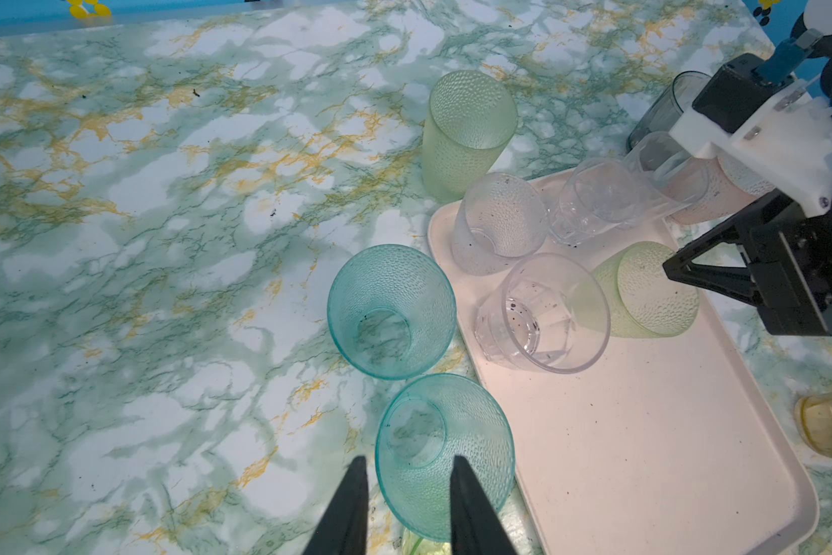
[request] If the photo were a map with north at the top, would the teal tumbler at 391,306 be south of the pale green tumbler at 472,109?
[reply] Yes
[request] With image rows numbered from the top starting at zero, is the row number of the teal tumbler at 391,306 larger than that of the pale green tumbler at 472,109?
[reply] Yes
